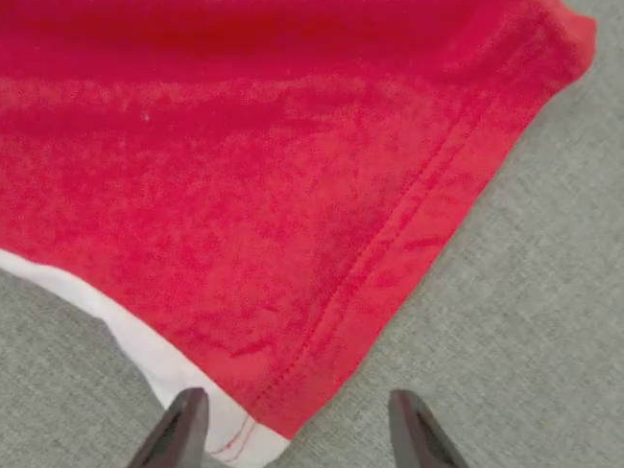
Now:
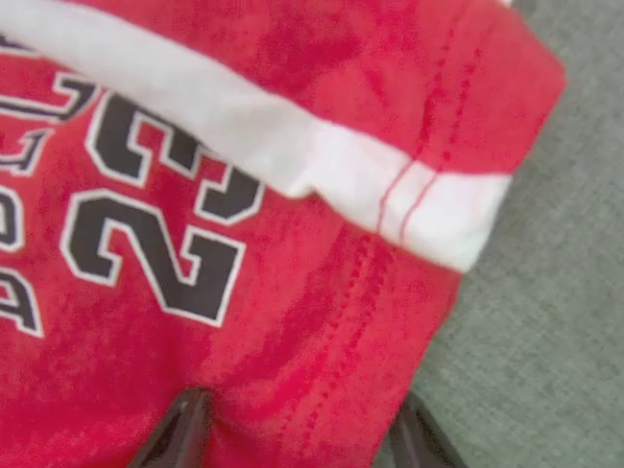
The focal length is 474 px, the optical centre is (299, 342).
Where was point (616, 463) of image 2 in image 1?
[622, 33]
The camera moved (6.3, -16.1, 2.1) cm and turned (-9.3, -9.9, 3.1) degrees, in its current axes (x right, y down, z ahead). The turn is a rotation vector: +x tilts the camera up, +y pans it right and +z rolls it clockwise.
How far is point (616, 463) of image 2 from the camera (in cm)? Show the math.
In image 1: (622, 33)
Lens distortion: too large to triangulate
Depth by eye ≈ 9.7 cm
